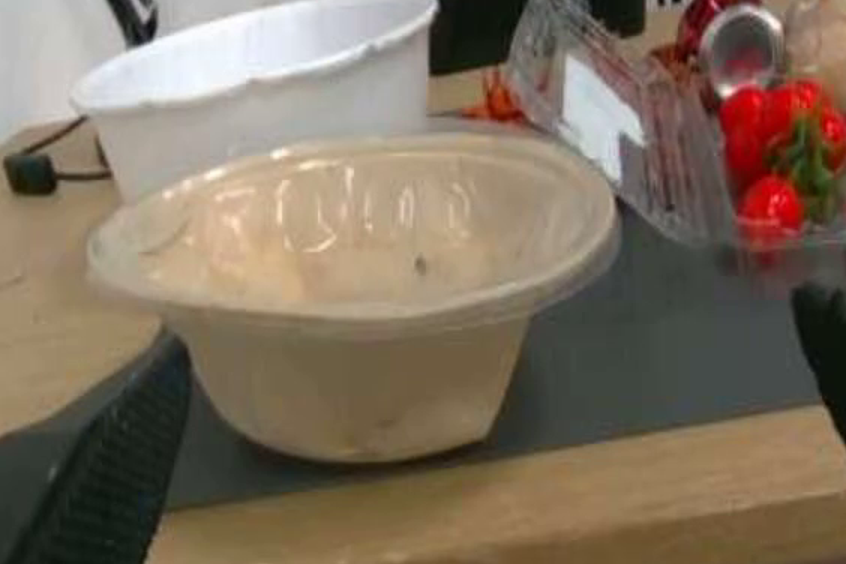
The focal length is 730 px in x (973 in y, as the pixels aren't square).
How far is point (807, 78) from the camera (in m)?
0.43
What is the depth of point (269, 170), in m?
0.33
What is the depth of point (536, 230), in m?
0.27
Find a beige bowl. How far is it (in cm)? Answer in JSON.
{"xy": [308, 341], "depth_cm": 20.7}
